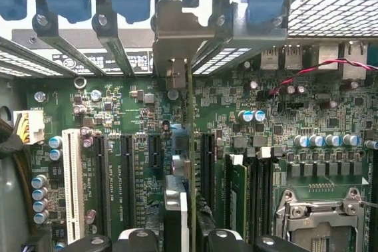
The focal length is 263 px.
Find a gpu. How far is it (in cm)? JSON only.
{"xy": [175, 223], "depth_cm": 13.2}
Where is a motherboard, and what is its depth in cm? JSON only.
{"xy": [118, 162], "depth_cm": 20.2}
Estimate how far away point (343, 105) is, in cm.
20.8
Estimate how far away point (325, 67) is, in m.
0.17
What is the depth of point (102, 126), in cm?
19.9
